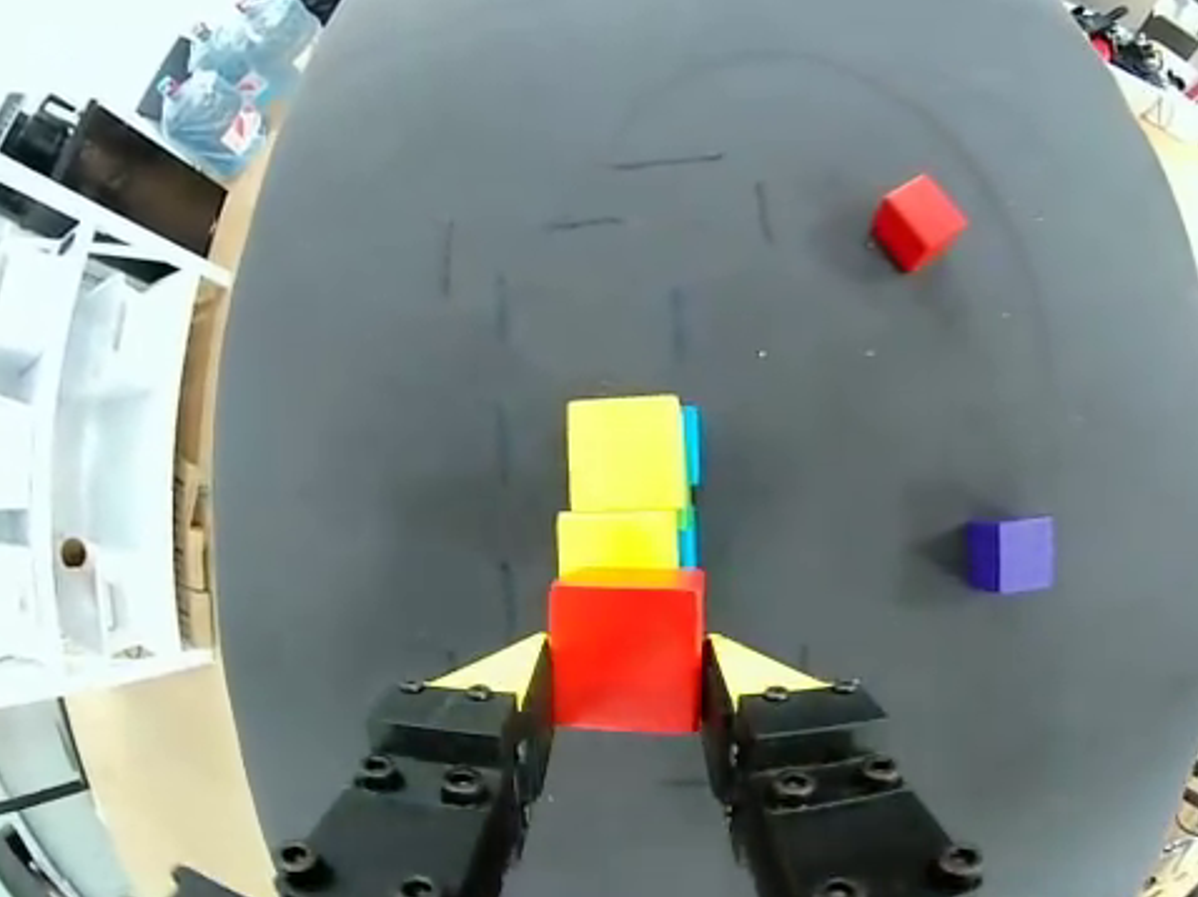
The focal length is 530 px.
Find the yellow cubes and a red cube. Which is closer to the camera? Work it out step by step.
Yellow cubes: pixel (625, 459), depth ≈ 13.9 cm
Red cube: pixel (627, 647), depth ≈ 9.8 cm
Depths: 9.8 < 13.9
Closer: red cube
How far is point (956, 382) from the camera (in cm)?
21.1
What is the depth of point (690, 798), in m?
0.207
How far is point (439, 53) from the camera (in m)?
0.286
